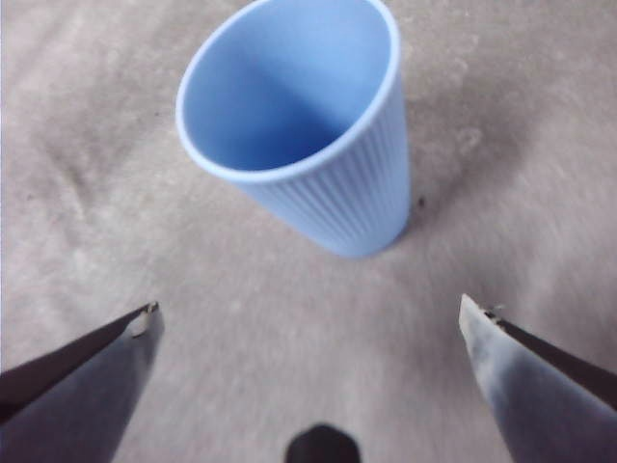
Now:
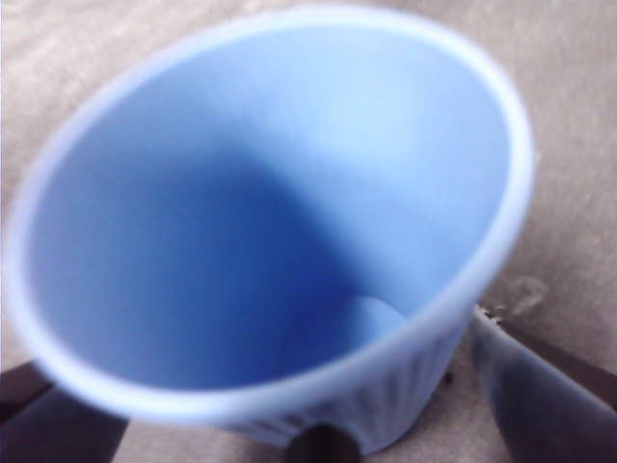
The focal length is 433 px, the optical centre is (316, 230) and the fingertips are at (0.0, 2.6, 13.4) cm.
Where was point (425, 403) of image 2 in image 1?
[406, 216]
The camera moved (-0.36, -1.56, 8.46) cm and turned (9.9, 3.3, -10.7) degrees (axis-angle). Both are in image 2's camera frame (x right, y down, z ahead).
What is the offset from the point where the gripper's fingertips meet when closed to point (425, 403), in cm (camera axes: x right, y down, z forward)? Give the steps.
In image 1: (406, 216)
Lens distortion: small
With the camera's turn undone = (406, 216) rotated by (-9.9, -3.3, 10.7) degrees = (375, 305)
Disparity in y = 305 - 403 = -98 px
Pixels from centre = 305 - 230 = 75 px
Depth = (focal length * move down - pixels from centre * move ahead) / disparity = (433 * (-1.56) - 75 * 8.46) / (-98) = (-675.48 - 634.5) / (-98) = -1309.98 / (-98) = 13.4 cm
Right of the camera = (x - centre x) * depth / focal length = (425 - 316) * 13.4 / 433 = 3.4 cm
Down from the camera = (y - centre y) * depth / focal length = (403 - 230) * 13.4 / 433 = 5.4 cm
From the fingertips = (right, down, depth) - fingertips = (3.4, 5.4, 13.4) - (0.0, 2.6, 13.4) = (3.4, 2.8, 0.0) cm
If I closed now, would that point be between the fingertips? no
